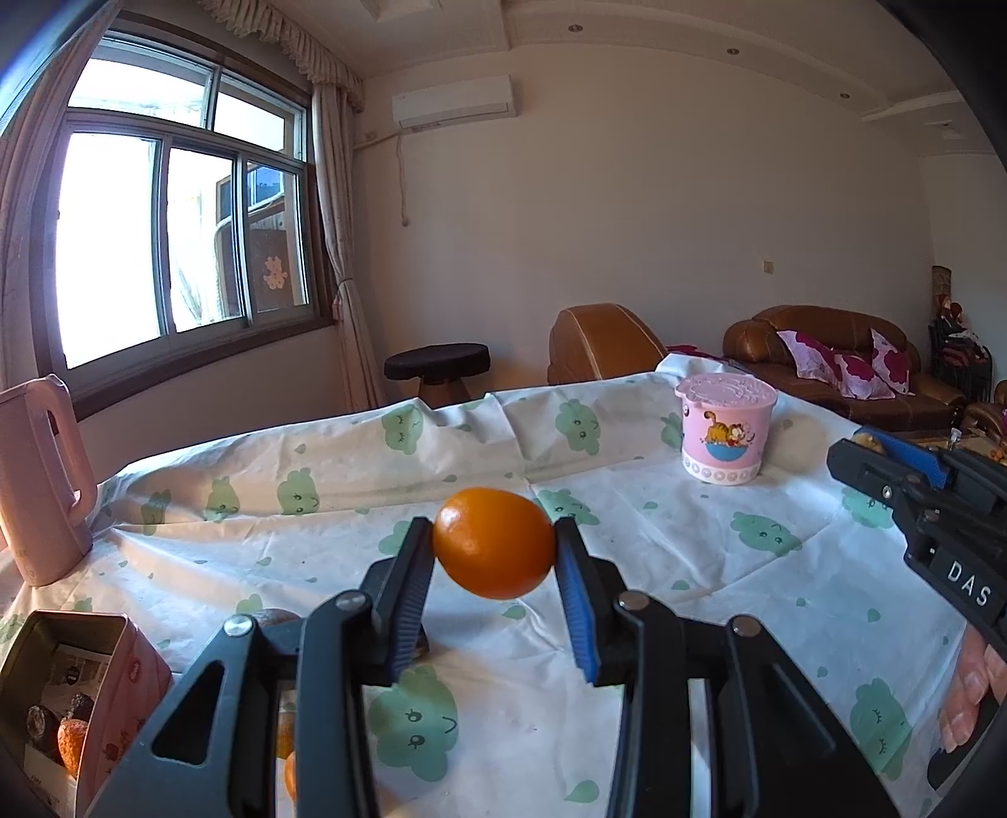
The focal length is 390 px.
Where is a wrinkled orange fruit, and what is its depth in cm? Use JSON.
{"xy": [495, 540], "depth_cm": 10.3}
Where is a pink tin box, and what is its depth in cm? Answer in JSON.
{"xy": [725, 407], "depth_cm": 28.3}
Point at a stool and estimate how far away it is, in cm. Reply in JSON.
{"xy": [442, 365], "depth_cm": 198.6}
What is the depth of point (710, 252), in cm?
206.6
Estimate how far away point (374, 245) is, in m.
2.292
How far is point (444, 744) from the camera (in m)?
0.131
